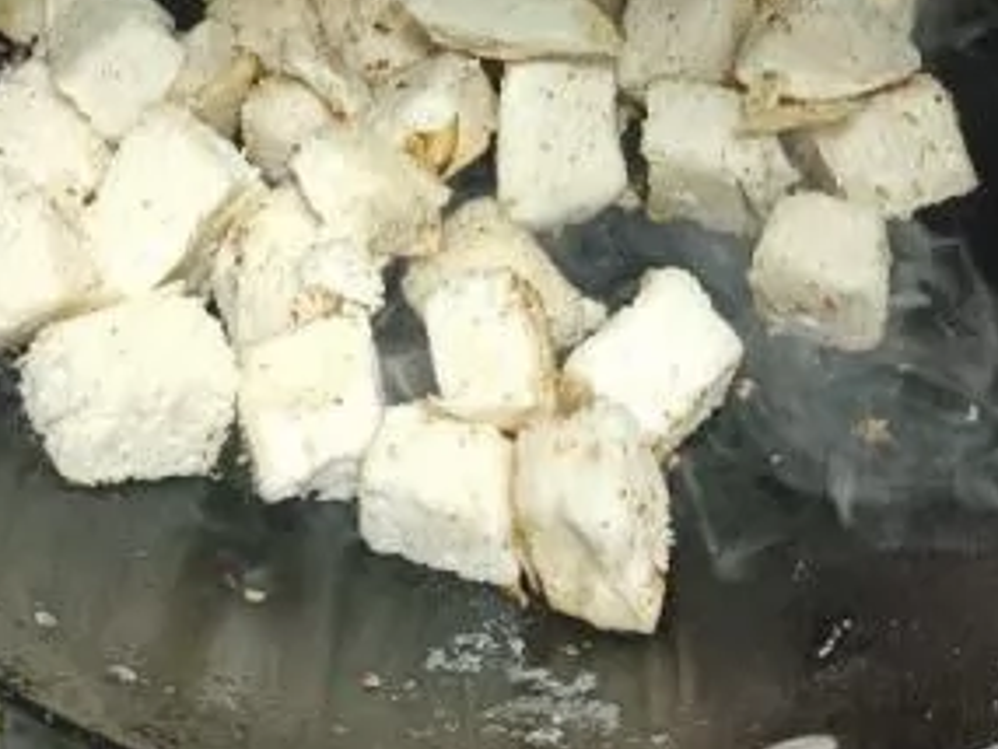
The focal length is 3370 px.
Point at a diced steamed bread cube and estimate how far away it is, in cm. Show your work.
Pixel: (131, 390)
Edge pixels: (26, 414), (232, 369)
Span in the image = √((232 − 26)² + (414 − 369)²) = 211 px
Real span ≈ 3.2 cm
Depth = focal length × real span / span in the image = 3370 × 3.2 / 211 = 51.1 cm
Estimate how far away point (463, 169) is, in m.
0.555
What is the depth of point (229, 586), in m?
0.505
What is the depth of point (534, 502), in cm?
49.7
